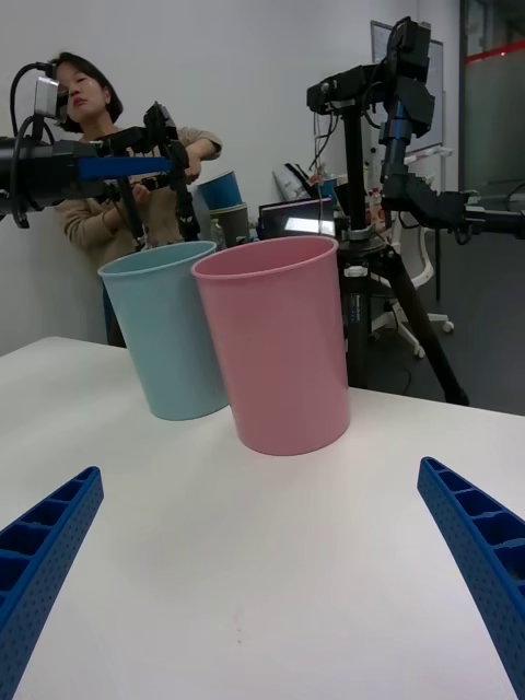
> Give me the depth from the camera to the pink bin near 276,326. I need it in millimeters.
Roughly 422 millimeters.
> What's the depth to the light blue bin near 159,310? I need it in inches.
About 20.8 inches.
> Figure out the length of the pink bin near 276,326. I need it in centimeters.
I make the pink bin near 276,326 about 26.0 centimeters.
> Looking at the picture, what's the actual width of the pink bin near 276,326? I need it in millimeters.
Roughly 137 millimeters.
